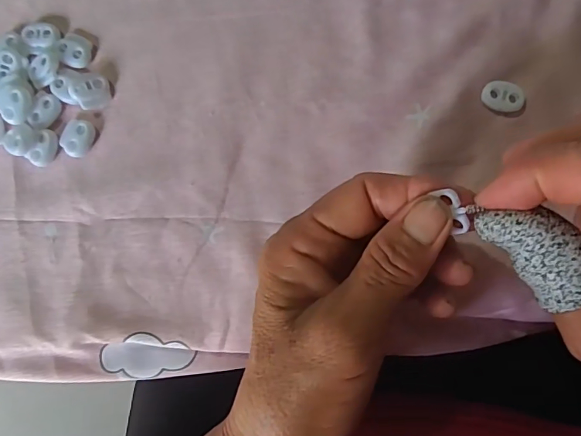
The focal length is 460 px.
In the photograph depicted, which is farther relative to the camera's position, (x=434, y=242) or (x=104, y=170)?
(x=104, y=170)

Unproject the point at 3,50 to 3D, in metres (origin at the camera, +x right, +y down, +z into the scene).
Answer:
(-0.169, -0.098, 0.274)

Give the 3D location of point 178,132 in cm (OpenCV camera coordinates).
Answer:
(-6.6, -5.0, 27.0)

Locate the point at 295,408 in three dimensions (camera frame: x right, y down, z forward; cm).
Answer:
(0.2, 6.6, 15.8)

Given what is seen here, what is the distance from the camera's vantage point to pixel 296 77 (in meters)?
0.27

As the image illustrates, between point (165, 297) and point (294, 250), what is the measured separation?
0.397 ft

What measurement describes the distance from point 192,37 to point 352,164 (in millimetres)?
121

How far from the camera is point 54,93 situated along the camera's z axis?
27.5 centimetres

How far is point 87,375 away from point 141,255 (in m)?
0.09

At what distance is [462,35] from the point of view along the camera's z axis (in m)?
0.25

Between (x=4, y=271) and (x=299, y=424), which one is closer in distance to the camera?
(x=299, y=424)

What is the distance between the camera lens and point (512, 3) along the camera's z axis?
0.822ft

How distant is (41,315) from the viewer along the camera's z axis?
0.886ft

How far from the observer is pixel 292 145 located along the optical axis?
0.26m

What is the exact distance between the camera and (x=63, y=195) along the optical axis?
0.900 feet

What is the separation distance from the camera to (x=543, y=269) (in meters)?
0.15

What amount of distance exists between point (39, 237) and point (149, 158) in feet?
0.27

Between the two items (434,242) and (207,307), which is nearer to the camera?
(434,242)

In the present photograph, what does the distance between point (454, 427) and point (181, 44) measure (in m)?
0.27

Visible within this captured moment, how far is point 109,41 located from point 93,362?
0.20 m

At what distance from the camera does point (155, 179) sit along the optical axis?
0.883 feet
